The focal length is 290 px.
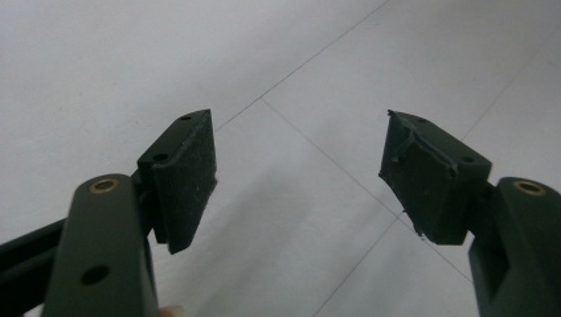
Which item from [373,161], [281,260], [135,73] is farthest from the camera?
[135,73]

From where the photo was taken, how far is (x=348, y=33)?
0.590 ft

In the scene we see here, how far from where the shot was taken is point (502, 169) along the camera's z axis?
142 mm

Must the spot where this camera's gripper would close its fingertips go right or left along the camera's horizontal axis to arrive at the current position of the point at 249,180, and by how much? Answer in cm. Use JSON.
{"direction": "left", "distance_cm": 2.0}

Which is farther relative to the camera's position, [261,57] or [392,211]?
[261,57]

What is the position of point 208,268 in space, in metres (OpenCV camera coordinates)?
(-0.031, 0.047, 0.121)

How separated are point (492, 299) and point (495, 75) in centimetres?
15.6

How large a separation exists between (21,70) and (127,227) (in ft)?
0.545

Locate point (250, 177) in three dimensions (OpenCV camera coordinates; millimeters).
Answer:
(-14, 9, 139)

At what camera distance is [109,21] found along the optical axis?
182 mm

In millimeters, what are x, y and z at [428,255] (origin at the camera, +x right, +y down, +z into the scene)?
(64, 42, 124)

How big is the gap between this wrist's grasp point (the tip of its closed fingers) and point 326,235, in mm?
46

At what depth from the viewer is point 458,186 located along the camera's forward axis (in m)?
0.072

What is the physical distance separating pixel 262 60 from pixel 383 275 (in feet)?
0.427

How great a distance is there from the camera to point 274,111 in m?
0.155

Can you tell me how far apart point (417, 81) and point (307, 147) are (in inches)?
3.08

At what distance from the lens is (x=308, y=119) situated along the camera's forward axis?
0.501 feet

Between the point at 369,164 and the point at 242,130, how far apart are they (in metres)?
0.067

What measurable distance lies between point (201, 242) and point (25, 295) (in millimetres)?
67

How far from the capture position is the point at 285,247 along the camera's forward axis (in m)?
0.125

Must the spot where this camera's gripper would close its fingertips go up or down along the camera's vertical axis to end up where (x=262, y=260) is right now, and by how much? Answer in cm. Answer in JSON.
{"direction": "down", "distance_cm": 4.8}

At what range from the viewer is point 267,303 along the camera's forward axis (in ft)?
0.379

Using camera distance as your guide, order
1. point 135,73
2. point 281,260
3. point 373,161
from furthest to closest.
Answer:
point 135,73
point 373,161
point 281,260

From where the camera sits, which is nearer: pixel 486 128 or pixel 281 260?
pixel 281 260

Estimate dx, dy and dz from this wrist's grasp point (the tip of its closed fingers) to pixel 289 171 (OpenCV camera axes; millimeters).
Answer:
(-1, 11, 33)

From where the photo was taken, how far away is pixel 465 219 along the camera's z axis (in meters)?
0.075

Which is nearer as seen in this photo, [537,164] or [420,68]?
[537,164]
